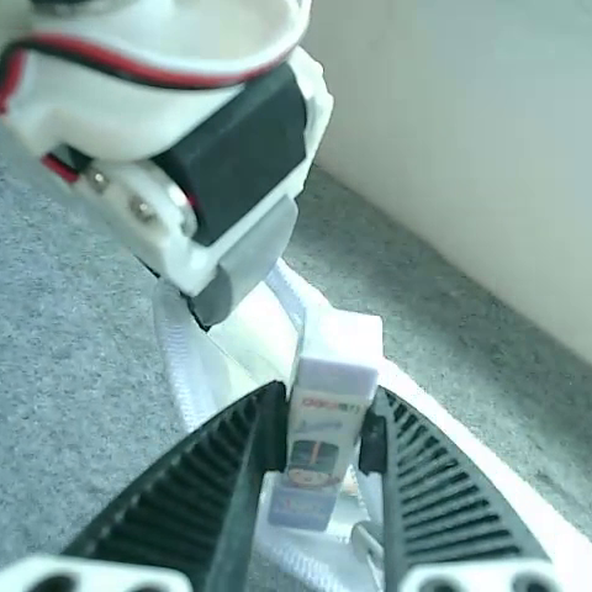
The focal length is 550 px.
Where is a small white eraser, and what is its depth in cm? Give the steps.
Pixel: (341, 342)
Opposite edges: (289, 413), (361, 426)
Apparent size = √((361 - 289)² + (426 - 413)²) = 73 px
Real size ≈ 1.7 cm
Depth = focal length × real size / apparent size = 550 × 1.7 / 73 = 12.8 cm
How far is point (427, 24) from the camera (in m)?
0.46
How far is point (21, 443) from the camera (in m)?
0.29
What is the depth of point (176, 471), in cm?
9.5
